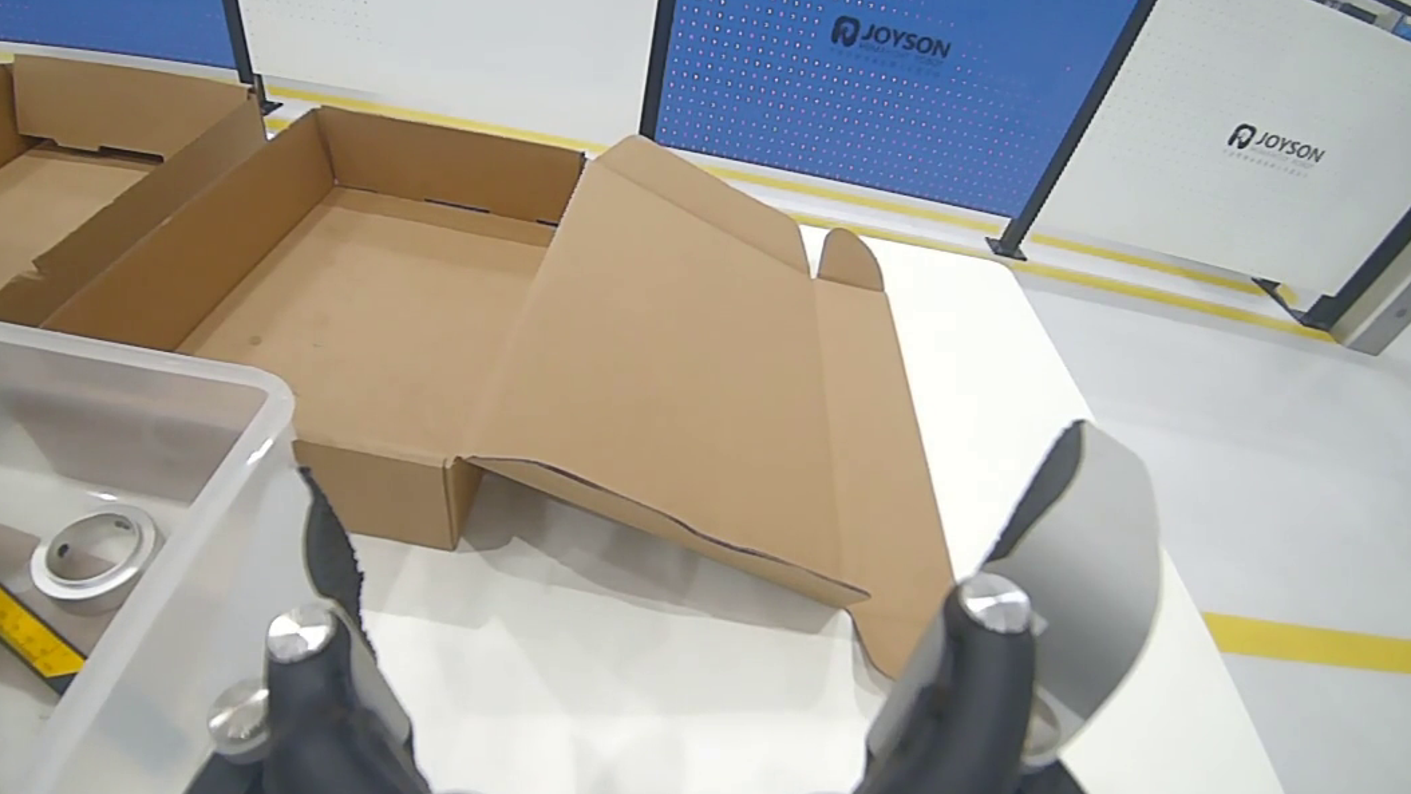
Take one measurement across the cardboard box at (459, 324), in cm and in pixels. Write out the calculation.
True size ≈ 48.0 cm
Endpoints: (142, 241), (921, 447)
Apparent size = √((921 - 142)² + (447 - 241)²) = 806 px
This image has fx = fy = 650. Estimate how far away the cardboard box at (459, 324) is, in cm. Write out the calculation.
Depth = focal length × true size / apparent size = 650 × 48.0 / 806 = 38.7 cm
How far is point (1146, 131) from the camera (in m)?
2.15
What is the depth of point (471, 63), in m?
2.26
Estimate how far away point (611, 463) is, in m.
0.30
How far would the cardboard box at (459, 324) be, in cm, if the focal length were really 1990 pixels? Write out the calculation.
Depth = focal length × true size / apparent size = 1990 × 48.0 / 806 = 118.5 cm
